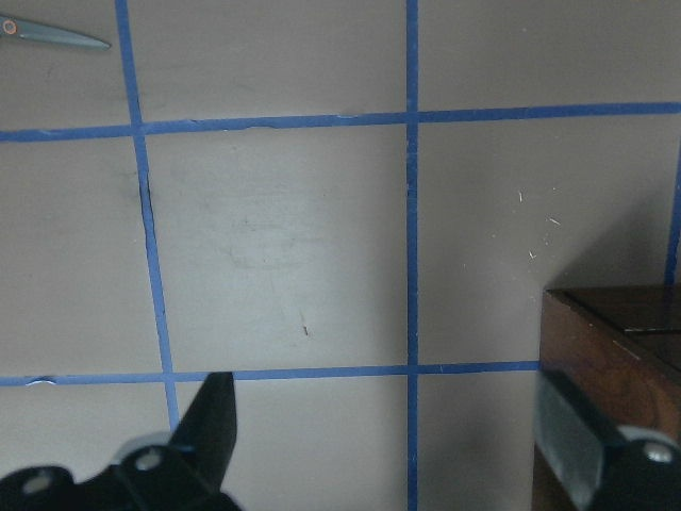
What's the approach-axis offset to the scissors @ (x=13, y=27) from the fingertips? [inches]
11.3in or so.
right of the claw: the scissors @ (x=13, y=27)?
No
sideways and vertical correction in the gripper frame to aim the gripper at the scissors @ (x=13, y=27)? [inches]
Move 11.7in left and 6.7in up.
